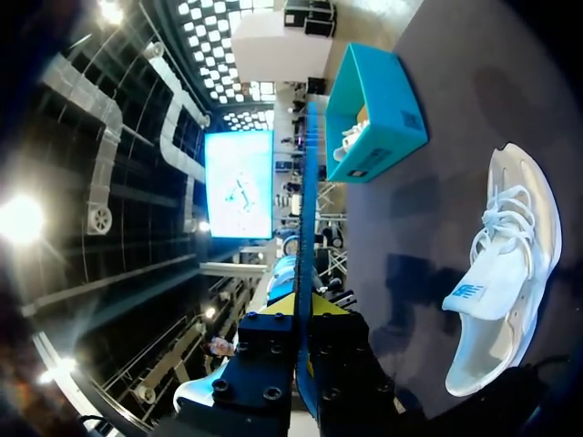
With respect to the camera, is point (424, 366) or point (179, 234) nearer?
point (424, 366)

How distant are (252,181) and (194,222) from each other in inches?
221.11

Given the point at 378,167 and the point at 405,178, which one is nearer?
the point at 405,178

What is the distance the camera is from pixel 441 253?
29.0 centimetres

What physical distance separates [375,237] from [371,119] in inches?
15.20

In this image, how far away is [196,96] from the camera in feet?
15.931

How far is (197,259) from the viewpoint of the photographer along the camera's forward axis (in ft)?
20.295

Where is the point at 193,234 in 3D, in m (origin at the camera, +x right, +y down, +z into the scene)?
(-3.927, 0.376, 6.011)

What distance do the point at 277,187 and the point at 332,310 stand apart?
6116 millimetres

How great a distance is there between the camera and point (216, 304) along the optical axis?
23.092 feet

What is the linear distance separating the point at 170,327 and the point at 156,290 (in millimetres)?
1407

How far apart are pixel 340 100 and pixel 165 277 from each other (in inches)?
247.79

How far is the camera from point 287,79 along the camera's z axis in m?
4.578

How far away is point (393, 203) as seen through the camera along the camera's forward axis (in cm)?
47.9

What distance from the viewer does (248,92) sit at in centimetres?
534.8

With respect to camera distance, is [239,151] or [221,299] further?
[221,299]

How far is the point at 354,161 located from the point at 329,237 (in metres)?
3.270

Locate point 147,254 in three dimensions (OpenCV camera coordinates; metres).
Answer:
(-4.356, 0.850, 3.958)

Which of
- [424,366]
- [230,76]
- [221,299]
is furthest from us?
[221,299]

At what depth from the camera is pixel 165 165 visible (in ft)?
14.656

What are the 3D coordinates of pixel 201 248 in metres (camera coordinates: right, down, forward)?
(-3.862, 0.915, 6.477)

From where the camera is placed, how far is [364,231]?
2.218ft

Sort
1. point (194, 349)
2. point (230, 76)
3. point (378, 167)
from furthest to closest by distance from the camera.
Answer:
point (194, 349) → point (230, 76) → point (378, 167)
